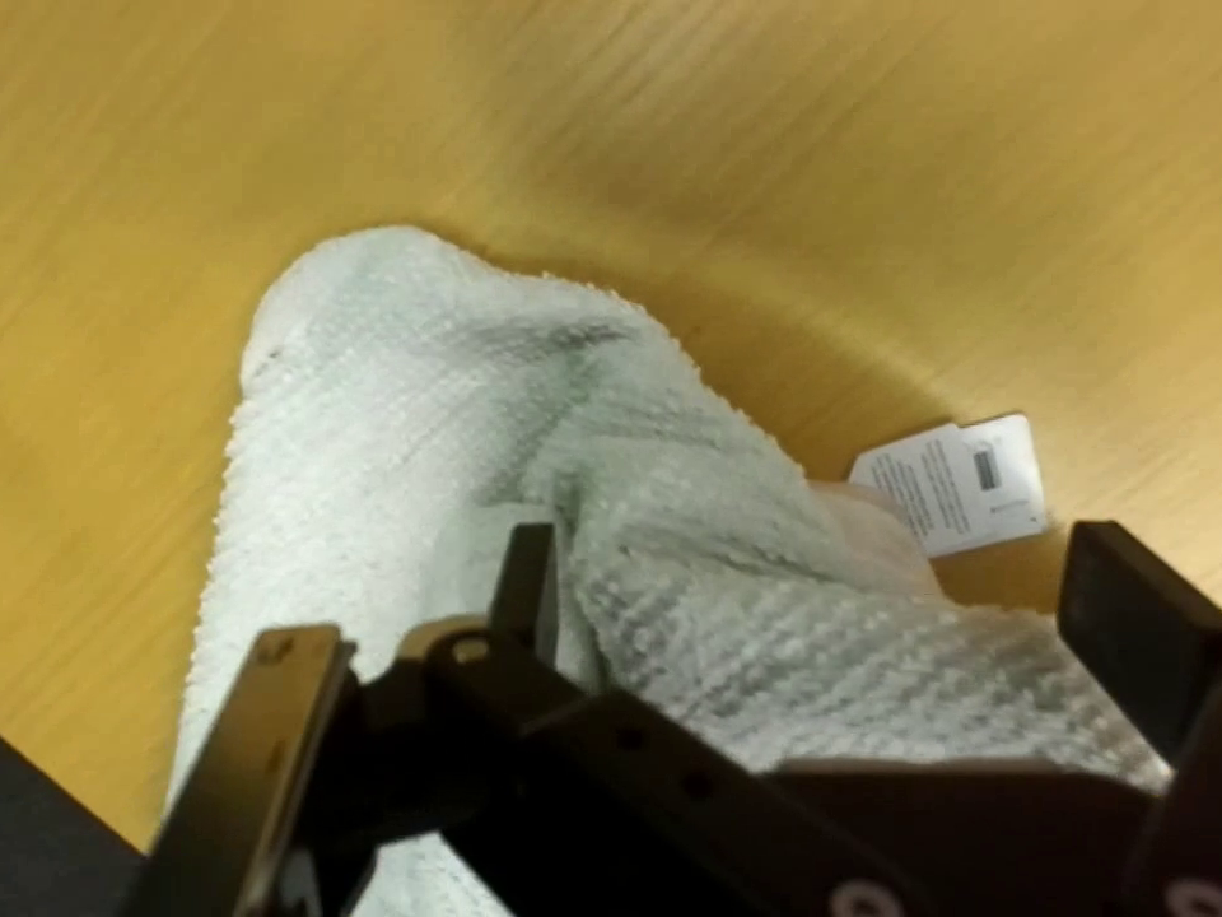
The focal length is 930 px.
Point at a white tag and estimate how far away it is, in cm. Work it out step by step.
Location: (961, 485)
Opposite edges: (933, 428), (962, 552)
Span in pixels = √((962 − 933)² + (552 − 428)²) = 127 px
Physical span ≈ 3.5 cm
Distance = focal length × physical span / span in pixels = 930 × 3.5 / 127 = 25.6 cm
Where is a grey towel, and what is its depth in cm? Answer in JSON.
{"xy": [383, 445], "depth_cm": 24.0}
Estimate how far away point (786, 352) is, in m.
0.235
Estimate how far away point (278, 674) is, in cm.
10.5
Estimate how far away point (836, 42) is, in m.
0.212
